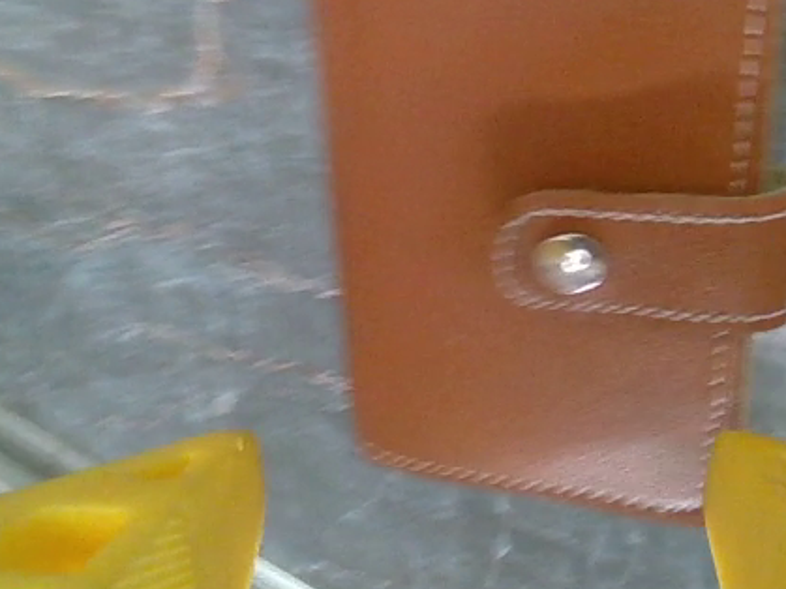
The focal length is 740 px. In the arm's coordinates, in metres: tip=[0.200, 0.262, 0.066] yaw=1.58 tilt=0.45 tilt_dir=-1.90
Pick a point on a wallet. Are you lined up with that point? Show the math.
Wallet: pixel (569, 226)
Where the gripper would land: (567, 347)
Offset right in the picture ~ 0.002 m
Offset up in the picture ~ 0.024 m
Picture right, in the arm's axes = (cos(yaw), sin(yaw)) = (cos(1.58), sin(1.58)) = (-0.009, 1.000)
Picture up, in the arm's axes = (-sin(yaw), cos(yaw)) = (-1.000, -0.009)
Move = offset right * picture right + offset up * picture up = 0.002 * (-0.009, 1.000) + 0.024 * (-1.000, -0.009) = (-0.024, 0.002) m
New position = tip + move = (0.200, 0.262) + (-0.024, 0.002) = (0.176, 0.264) m
Distance to move = sqrt((-0.024)**2 + 0.002**2) = 0.024 m
Lined up (within 0.02 m)? 0.024 >= 0.02, so no
